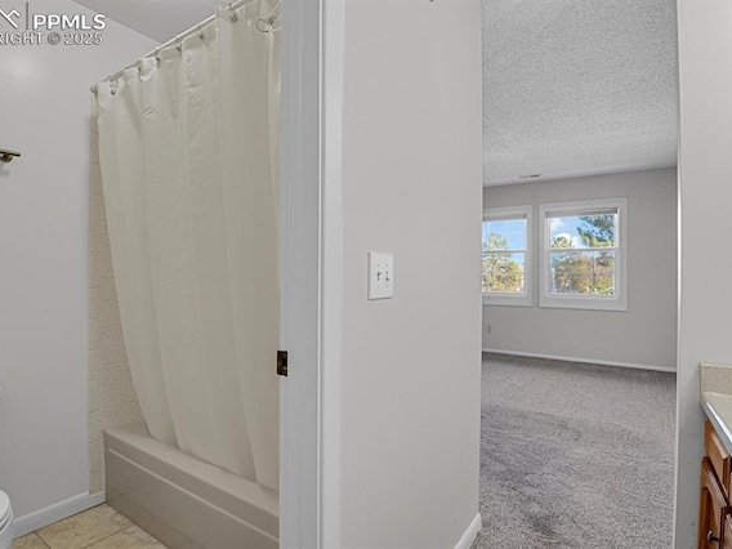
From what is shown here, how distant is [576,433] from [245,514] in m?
2.59

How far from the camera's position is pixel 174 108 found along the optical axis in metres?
1.84

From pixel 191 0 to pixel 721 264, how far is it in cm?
238

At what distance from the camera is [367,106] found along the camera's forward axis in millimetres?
1137

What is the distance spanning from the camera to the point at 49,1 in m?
1.98

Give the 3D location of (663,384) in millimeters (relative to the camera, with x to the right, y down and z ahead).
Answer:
(3063, 1137, 4551)

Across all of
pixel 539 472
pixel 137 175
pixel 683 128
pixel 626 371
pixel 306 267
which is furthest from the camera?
pixel 626 371

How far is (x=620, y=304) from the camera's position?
5404mm

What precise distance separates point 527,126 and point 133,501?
394cm

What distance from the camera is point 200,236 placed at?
1.74 metres

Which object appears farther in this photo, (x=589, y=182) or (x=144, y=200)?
(x=589, y=182)

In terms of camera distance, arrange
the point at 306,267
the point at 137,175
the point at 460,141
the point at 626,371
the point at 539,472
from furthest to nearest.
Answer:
the point at 626,371
the point at 539,472
the point at 137,175
the point at 460,141
the point at 306,267

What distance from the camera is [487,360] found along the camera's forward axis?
19.4 ft

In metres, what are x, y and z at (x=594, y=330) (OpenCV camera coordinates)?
(2.89, 0.71, 5.57)

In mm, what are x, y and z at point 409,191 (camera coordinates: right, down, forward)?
(130, -253, 1323)

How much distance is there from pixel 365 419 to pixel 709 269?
45.3 inches

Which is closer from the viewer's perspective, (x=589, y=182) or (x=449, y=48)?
(x=449, y=48)

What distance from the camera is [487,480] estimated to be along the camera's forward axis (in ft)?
8.04

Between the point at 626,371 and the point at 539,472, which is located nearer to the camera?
the point at 539,472

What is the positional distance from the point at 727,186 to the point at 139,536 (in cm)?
262

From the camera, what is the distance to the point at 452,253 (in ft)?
5.38

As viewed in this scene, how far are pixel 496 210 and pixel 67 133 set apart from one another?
5349mm

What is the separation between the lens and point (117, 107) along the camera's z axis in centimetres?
204
